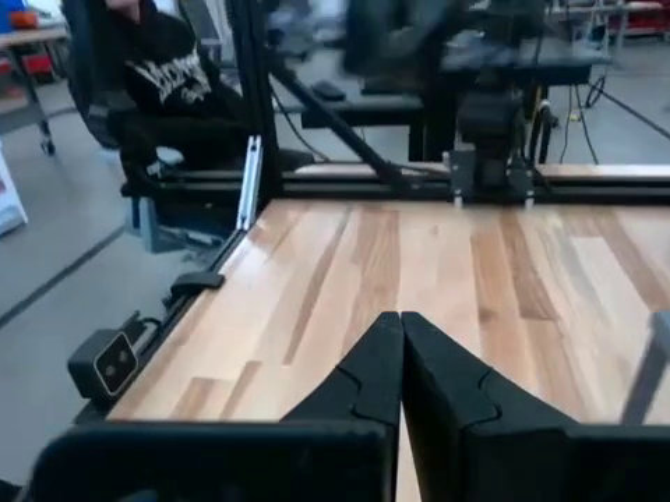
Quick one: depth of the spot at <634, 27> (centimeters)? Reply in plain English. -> Roughly 507.1 cm from the viewpoint.
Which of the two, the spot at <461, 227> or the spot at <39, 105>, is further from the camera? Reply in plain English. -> The farther one is the spot at <39, 105>.
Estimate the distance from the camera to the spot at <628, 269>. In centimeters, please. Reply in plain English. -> Maybe 51.9 cm.
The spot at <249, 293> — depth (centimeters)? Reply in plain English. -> That's 53.9 cm.
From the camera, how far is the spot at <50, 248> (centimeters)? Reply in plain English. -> 248.5 cm, roughly.
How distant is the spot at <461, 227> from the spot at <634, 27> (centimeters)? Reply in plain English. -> My estimate is 609.9 cm.
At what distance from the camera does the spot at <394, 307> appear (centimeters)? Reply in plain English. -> Maybe 49.3 cm.
